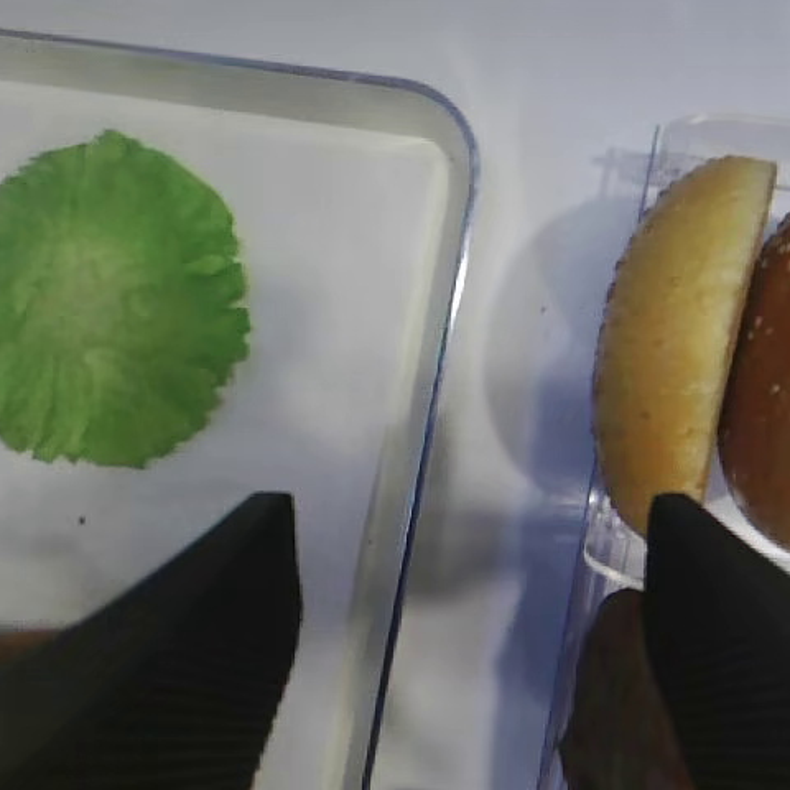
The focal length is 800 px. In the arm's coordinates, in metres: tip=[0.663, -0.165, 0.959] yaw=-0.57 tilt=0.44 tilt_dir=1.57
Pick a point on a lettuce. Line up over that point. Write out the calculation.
Lettuce: at (99, 316)
Going straight down, the gripper lands at: (582, 444)
Gap right in the picture ≈ -0.171 m
Gap up in the picture ≈ 0.041 m
Picture right, in the arm's axes = (cos(yaw), sin(yaw)) = (cos(-0.57), sin(-0.57)) = (0.842, -0.540)
Picture up, in the arm's axes = (-sin(yaw), cos(yaw)) = (0.540, 0.842)
Move = gap right · picture right + gap up · picture up = -0.171 · (0.842, -0.540) + 0.041 · (0.540, 0.842) = (-0.122, 0.127) m
Goal = tip + move = (0.663, -0.165) + (-0.122, 0.127) = (0.541, -0.038) m
Length of the move = √((-0.122)² + 0.127²) = 0.176 m
Already lined up (within 0.02 m)? 0.176 ≥ 0.02, so no
